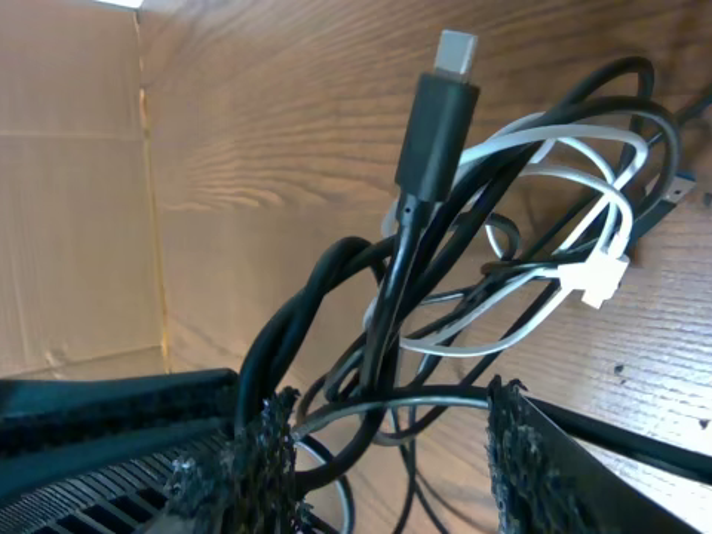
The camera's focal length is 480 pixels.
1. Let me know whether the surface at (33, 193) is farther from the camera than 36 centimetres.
yes
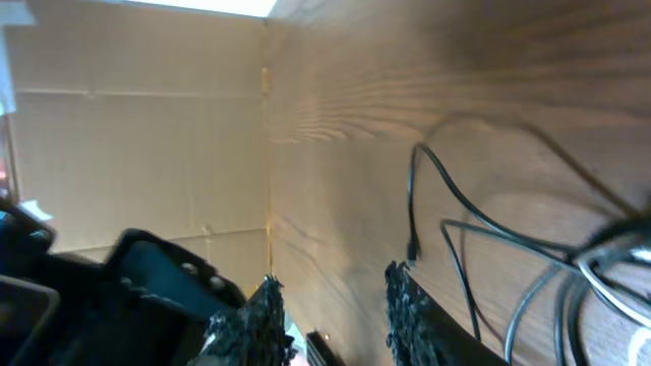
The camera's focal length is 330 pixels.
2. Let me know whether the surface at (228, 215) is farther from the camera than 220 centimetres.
no
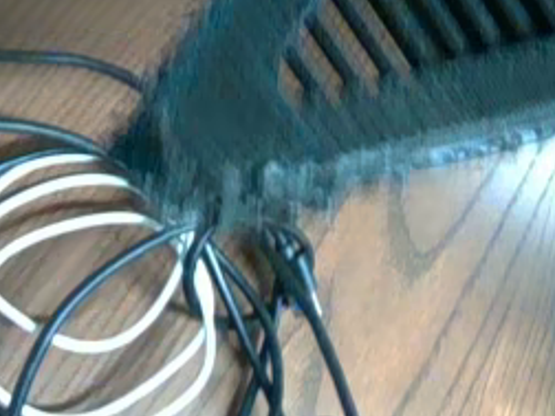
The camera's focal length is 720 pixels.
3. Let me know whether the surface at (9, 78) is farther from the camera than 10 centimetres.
yes
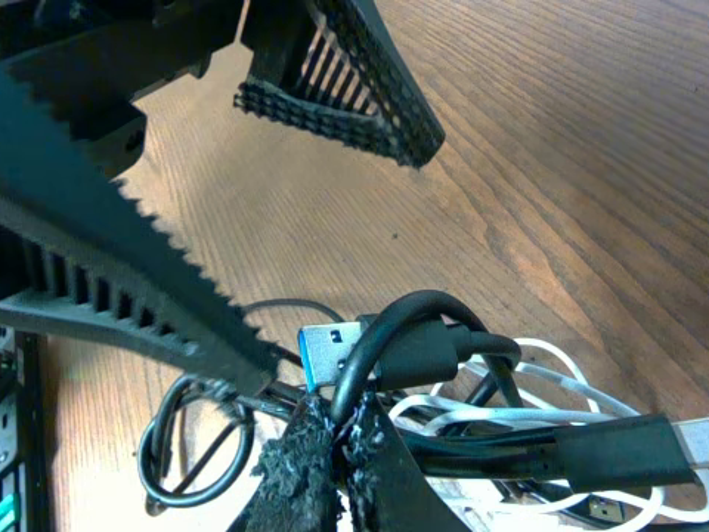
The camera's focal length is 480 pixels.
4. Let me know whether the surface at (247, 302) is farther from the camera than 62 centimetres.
no
